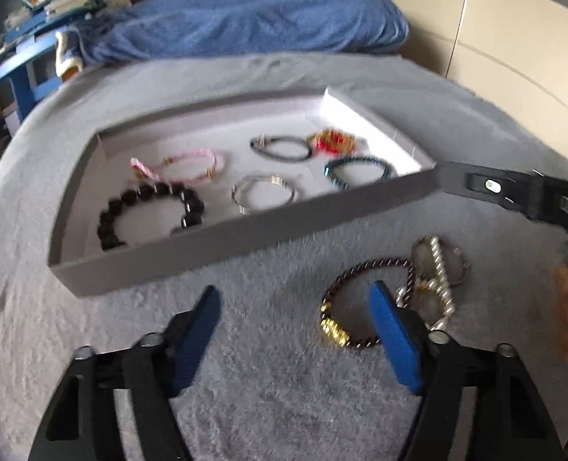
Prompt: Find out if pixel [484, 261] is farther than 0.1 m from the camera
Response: Yes

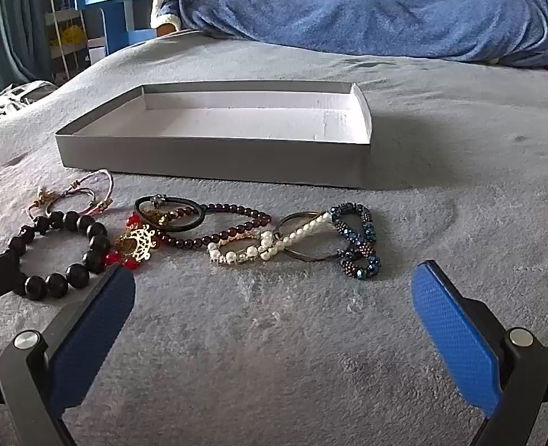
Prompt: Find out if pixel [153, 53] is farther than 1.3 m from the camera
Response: No

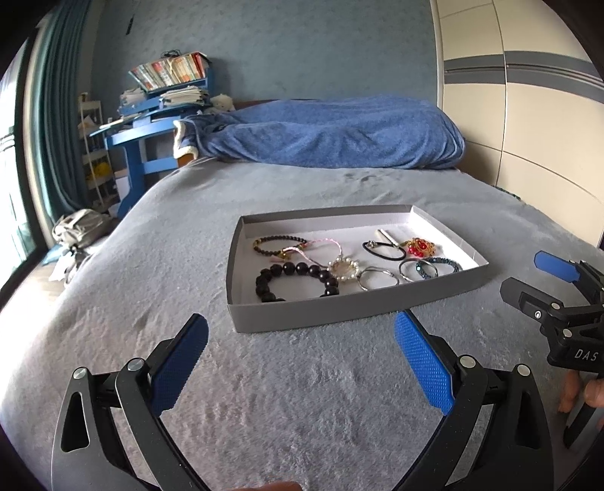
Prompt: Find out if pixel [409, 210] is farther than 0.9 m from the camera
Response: No

